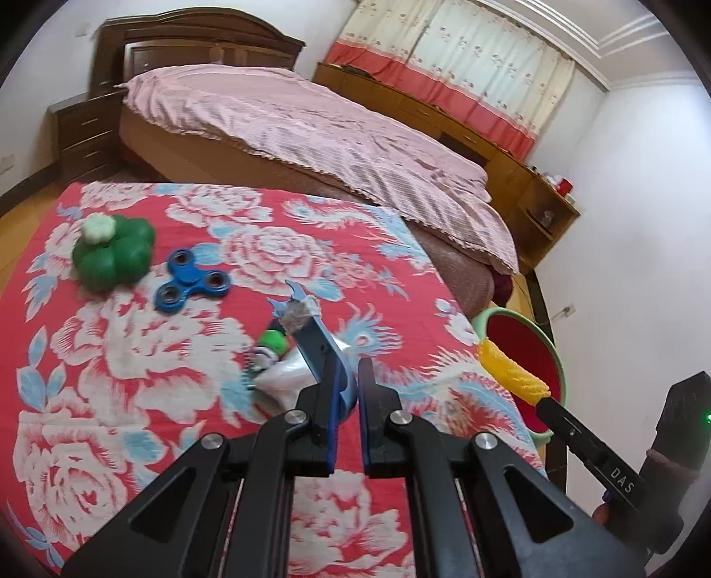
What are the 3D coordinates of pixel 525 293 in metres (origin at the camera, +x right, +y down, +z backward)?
(1.410, -0.008, -1.907)

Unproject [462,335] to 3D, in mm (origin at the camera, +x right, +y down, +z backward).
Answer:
(135, 50, -313)

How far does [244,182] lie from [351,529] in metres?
0.890

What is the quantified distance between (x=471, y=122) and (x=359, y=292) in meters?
3.203

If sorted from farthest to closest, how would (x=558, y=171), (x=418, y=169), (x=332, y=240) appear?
1. (x=558, y=171)
2. (x=418, y=169)
3. (x=332, y=240)

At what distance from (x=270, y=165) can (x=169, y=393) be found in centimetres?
73.4

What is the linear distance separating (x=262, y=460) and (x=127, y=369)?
0.167 meters

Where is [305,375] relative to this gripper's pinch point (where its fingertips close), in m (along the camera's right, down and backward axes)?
(-0.032, 0.020, -0.047)

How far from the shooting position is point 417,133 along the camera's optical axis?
1.782 meters

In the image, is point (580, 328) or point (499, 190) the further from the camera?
point (499, 190)

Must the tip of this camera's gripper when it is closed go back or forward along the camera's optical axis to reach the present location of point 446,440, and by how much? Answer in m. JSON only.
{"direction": "back", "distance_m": 0.061}

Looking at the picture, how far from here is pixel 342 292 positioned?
28.4cm

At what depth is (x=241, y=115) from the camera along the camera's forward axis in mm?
779

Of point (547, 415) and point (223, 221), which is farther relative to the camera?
point (223, 221)

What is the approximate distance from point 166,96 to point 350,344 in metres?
1.375

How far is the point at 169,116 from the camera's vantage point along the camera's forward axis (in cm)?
74.3

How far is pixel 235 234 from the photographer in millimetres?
281

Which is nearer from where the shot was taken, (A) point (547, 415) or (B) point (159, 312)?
(A) point (547, 415)

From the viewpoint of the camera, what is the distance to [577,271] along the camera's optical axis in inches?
56.21

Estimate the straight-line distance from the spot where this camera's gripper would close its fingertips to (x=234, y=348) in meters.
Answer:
0.112

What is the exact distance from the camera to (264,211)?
32.8 centimetres

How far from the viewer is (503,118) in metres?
2.265

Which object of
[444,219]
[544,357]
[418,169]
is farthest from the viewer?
[418,169]

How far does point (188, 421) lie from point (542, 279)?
2.403 meters

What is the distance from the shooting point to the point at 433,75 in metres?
2.278

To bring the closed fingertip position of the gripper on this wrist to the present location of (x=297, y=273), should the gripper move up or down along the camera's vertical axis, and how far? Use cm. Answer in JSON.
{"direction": "up", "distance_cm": 5.6}

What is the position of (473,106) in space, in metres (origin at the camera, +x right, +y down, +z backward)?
(1.371, -2.126, -2.328)
